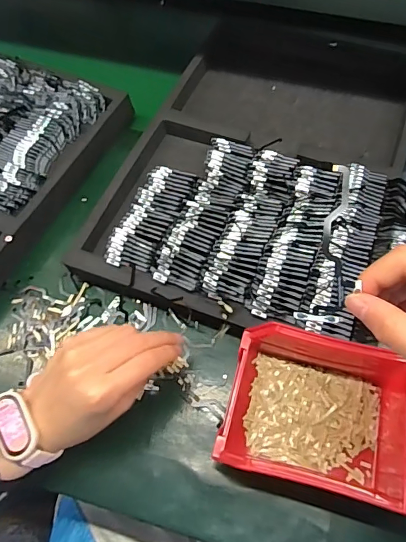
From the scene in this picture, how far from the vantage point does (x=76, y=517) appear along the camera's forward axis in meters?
0.560

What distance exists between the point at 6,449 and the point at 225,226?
0.250m

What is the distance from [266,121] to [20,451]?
416mm

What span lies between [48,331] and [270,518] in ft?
0.848

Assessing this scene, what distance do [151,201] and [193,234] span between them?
63 millimetres

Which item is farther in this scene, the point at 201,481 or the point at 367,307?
the point at 201,481

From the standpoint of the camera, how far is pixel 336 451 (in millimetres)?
347

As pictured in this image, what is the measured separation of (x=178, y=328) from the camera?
1.365 ft

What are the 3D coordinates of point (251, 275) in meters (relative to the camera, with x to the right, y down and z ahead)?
(0.050, 0.000, 0.390)

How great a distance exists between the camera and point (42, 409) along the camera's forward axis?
0.323m

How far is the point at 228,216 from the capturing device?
0.417 m

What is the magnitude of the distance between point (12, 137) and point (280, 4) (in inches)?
29.87

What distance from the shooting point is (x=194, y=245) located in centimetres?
40.6

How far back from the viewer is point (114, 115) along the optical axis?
1.667 feet

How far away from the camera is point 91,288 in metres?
0.444

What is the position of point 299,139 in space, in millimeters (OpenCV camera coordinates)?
(123, -167, 485)

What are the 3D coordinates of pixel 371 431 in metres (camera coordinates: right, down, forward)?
(0.145, 0.132, 0.350)

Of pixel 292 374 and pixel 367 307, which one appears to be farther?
pixel 292 374

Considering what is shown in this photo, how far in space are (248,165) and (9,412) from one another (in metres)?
0.310

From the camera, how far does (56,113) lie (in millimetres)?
498
